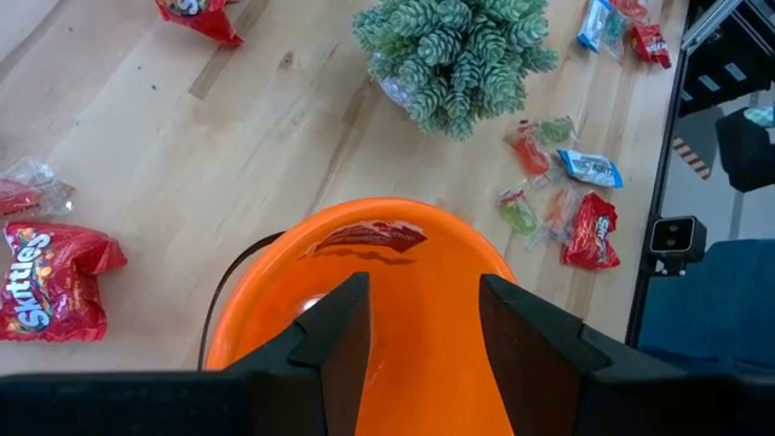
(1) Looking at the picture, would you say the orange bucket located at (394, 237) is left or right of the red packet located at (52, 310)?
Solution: Right
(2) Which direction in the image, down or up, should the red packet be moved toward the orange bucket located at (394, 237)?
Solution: Up
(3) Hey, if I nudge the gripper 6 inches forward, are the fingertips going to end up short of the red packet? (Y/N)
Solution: N
